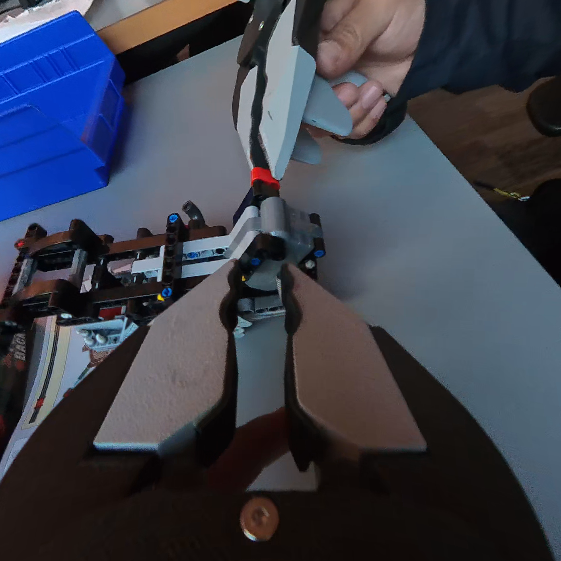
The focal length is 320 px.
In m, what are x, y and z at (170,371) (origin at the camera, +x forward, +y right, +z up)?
(0.078, -0.028, -0.023)

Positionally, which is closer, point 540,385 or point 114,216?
point 540,385

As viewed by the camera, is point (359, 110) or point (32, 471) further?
point (359, 110)

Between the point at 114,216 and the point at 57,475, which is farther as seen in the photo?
the point at 114,216

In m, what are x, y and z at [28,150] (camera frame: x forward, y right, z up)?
(0.305, -0.246, 0.126)

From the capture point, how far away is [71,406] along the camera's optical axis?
6.7cm

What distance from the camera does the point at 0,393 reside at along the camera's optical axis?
21.6cm

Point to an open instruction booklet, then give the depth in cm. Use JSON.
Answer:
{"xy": [59, 367], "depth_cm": 24.0}

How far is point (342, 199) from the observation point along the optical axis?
0.270 meters

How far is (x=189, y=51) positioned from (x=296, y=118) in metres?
0.457

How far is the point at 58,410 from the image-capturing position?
66 mm

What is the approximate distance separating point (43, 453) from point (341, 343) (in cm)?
7.2

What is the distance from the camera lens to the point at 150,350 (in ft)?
0.273

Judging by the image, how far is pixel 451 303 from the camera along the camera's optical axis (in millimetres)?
204

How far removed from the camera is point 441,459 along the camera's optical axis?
62 mm

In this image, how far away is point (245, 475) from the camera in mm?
167

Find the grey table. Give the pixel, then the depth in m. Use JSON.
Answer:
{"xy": [418, 285], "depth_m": 0.216}

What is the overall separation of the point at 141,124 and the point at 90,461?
45.3cm

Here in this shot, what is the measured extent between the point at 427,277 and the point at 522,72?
7.23 inches
